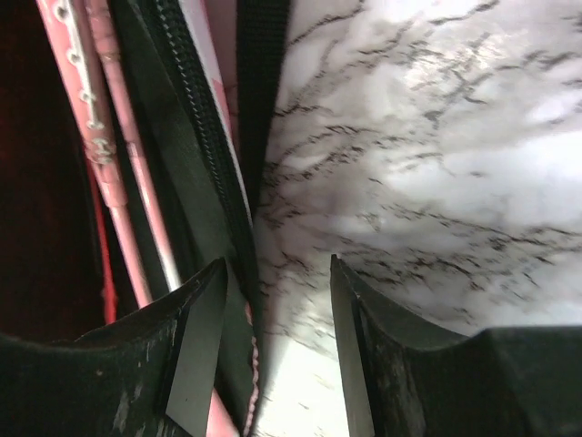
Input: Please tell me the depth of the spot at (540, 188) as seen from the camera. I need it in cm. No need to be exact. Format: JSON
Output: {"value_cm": 10}
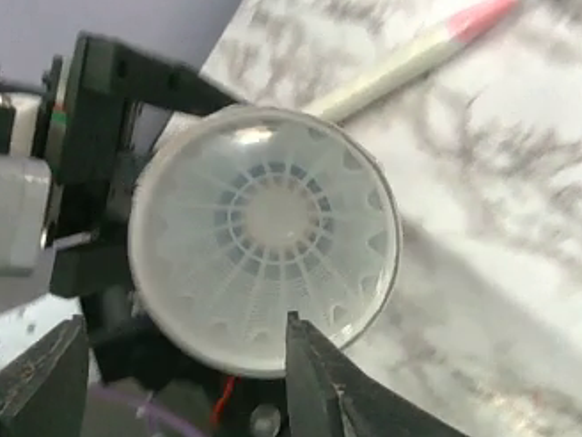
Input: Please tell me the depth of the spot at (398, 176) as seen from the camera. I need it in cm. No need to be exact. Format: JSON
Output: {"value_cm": 54}
